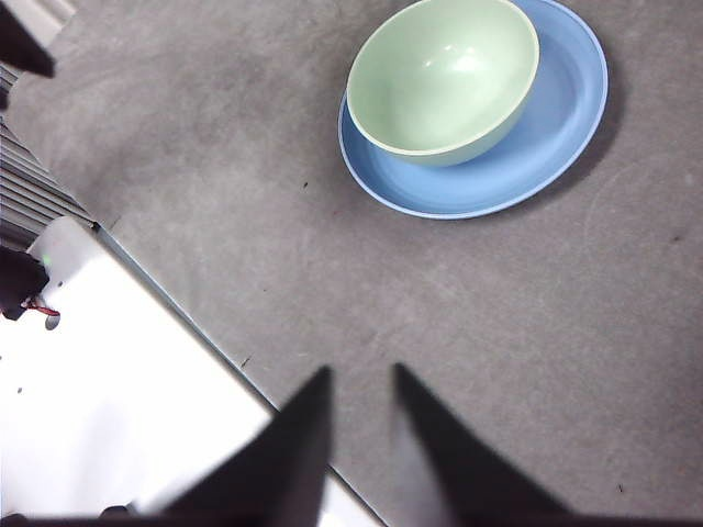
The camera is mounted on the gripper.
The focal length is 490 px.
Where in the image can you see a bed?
Can't see any bed.
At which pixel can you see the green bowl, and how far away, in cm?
<445, 76>, 40.5 cm
